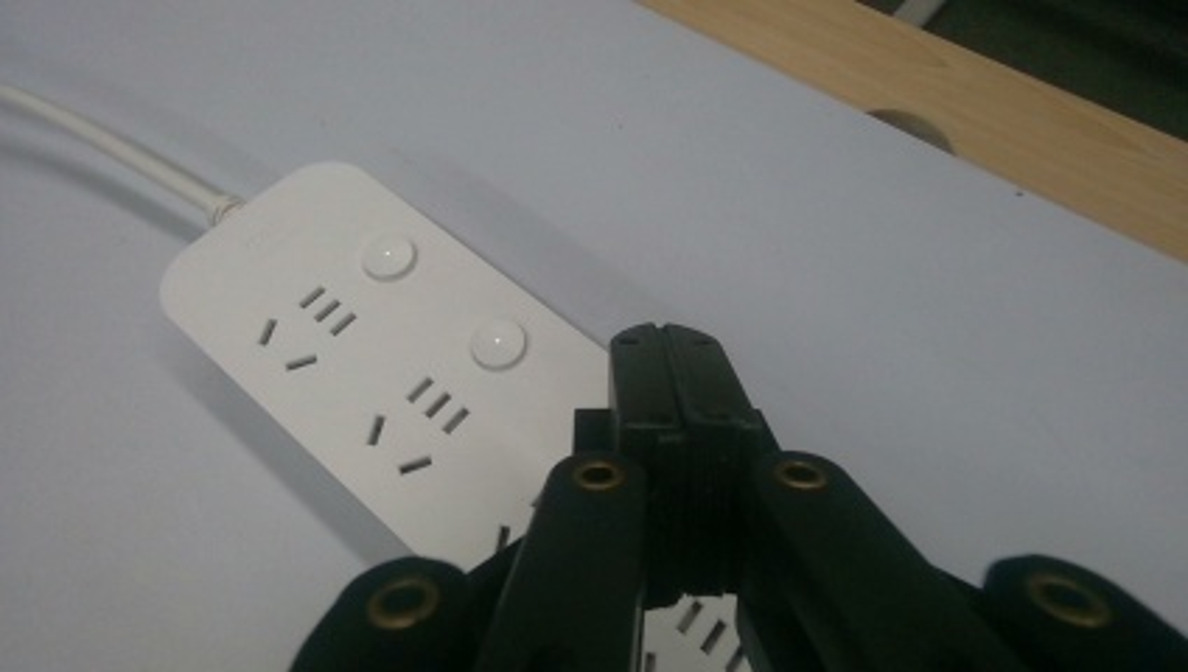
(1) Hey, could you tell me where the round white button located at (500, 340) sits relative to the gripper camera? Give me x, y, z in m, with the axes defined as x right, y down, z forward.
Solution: -0.024, 0.001, 0.159
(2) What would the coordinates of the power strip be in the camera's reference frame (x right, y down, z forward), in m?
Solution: -0.048, 0.006, 0.157
